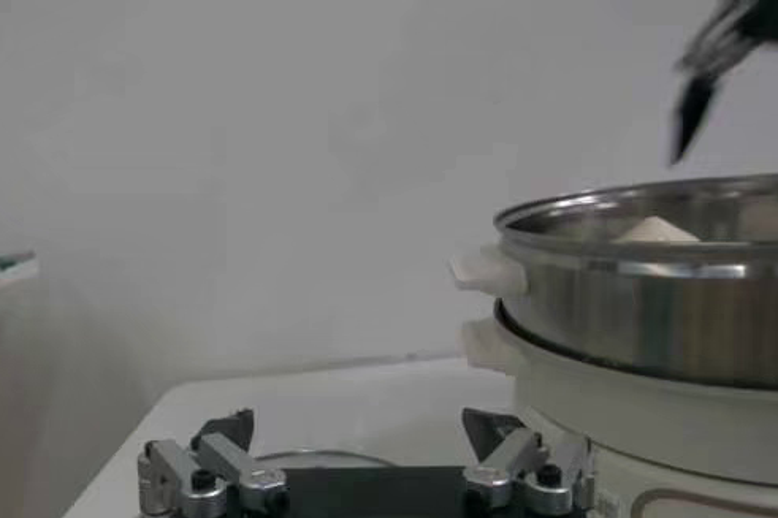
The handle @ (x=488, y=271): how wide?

4.4 centimeters

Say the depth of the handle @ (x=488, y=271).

35.3 centimeters

